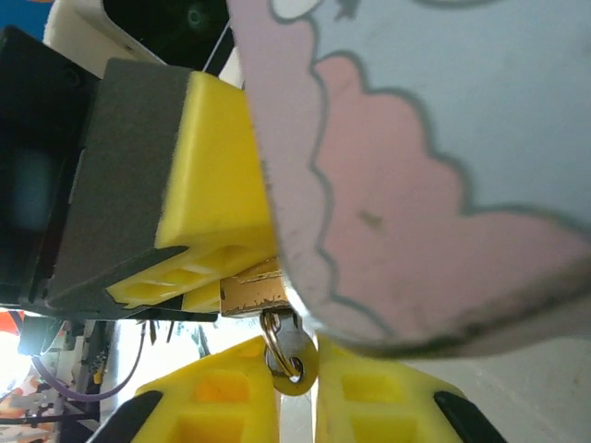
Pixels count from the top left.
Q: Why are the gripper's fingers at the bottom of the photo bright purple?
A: They're yellow, not purple.
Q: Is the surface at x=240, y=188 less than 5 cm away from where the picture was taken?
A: no
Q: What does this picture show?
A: A close-up from a robot's gripper shows its yellow fingers around a key on a ring in a brass-coloured padlock, with a large grey and pink patterned object on the right and a yellow and black block on the left.
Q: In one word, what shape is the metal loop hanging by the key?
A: Round
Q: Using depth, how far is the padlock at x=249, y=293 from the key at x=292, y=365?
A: about 1.8 cm
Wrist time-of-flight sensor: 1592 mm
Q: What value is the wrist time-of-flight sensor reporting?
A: 1592 mm
